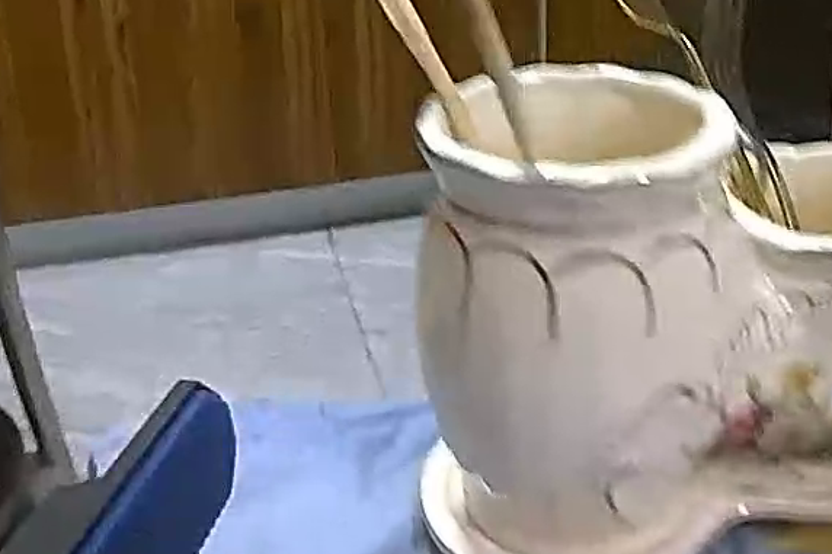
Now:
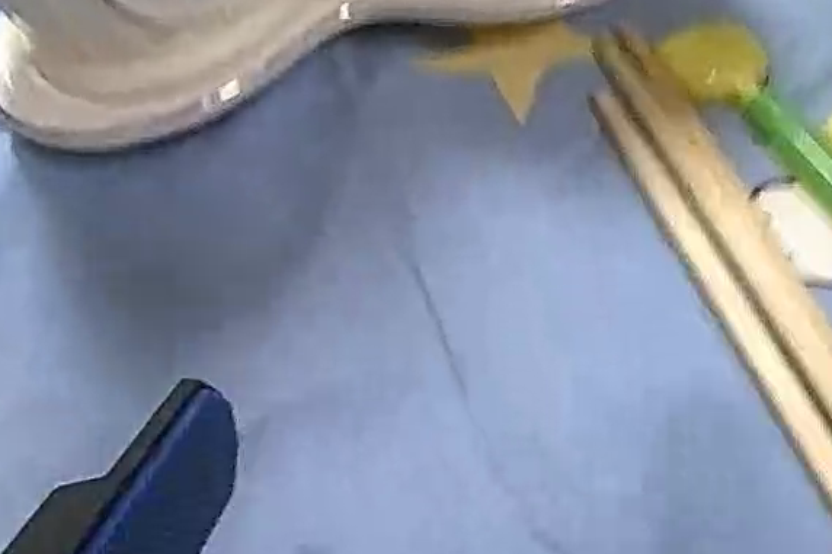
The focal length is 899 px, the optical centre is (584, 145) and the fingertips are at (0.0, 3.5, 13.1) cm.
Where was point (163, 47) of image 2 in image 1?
[625, 535]
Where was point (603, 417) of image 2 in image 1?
out of view
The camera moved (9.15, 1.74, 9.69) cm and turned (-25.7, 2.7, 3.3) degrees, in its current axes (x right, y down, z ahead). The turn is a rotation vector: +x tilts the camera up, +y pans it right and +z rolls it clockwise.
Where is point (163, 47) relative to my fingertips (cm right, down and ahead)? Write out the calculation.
In image 1: (625, 535)
Lens distortion: too large to triangulate
Depth by eye ≈ 17.4 cm
Right of the camera ≈ -8.9 cm
Down from the camera ≈ -2.1 cm
From the fingertips = (right, down, depth) - fingertips = (-8.9, -2.1, 17.4) - (0.0, 3.5, 13.1) = (-8.9, -5.6, 4.3) cm
If I closed now, would that point be between the fingertips? no
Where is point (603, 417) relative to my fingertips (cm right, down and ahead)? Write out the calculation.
In image 1: out of view, so can't triangulate
Depth by eye ≈ 14.8 cm
Right of the camera = (x - centre x) * depth / focal length = (603 - 584) * 14.8 / 899 = 0.3 cm
Down from the camera = (y - centre y) * depth / focal length = (417 - 145) * 14.8 / 899 = 4.5 cm
From the fingertips = (right, down, depth) - fingertips = (0.3, 4.5, 14.8) - (0.0, 3.5, 13.1) = (0.3, 1.0, 1.7) cm
If I closed now, would that point be between the fingertips? maybe
